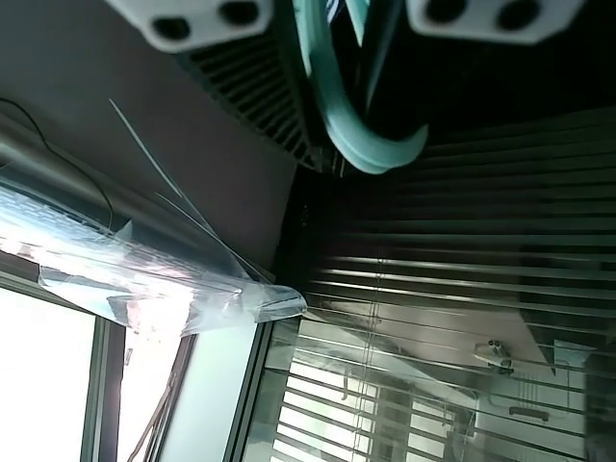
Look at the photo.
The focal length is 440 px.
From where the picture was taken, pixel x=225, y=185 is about 558 mm away.
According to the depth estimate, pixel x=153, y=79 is 493 mm from the camera.
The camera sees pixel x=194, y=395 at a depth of 567 mm.
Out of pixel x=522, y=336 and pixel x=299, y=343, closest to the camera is pixel x=522, y=336.
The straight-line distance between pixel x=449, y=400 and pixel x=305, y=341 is 187 mm.
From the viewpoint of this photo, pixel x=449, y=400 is 445 mm away.
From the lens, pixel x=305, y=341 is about 554 mm away.
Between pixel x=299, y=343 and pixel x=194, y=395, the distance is 153 mm.
